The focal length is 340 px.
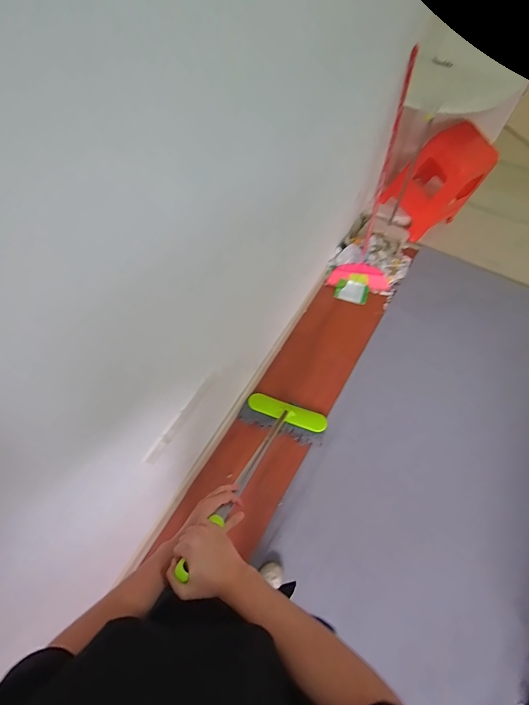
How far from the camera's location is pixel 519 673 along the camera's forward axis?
117.1 cm

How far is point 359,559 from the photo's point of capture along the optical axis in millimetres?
1465

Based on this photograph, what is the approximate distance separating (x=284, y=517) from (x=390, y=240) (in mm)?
1563

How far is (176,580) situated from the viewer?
47.1cm

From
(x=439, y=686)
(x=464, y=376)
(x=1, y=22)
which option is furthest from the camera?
(x=464, y=376)

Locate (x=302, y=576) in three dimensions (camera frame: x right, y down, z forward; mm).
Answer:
(159, 946, 1419)

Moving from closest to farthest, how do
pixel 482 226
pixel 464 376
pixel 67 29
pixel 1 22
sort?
pixel 1 22 → pixel 67 29 → pixel 464 376 → pixel 482 226

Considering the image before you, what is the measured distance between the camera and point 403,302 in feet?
6.087

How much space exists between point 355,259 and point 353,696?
1.737m

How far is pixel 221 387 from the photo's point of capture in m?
1.269

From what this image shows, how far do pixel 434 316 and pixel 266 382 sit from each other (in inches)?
38.53

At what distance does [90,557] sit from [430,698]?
1278 millimetres

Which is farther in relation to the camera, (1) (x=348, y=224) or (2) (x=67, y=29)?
(1) (x=348, y=224)

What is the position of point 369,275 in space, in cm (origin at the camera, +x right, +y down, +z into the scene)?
(56.5, -41.7, 181.9)

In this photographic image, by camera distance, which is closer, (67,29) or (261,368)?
(67,29)

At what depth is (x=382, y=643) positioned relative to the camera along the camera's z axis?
1303 mm

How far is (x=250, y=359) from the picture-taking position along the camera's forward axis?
1.443 metres

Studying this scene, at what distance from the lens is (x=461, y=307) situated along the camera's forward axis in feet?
5.786

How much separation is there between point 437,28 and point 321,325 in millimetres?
1334

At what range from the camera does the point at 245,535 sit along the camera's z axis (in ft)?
4.488

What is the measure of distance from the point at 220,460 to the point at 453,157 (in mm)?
1881

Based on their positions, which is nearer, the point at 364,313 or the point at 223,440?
the point at 223,440

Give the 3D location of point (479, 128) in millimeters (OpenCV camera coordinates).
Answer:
(1076, -1122, 1687)
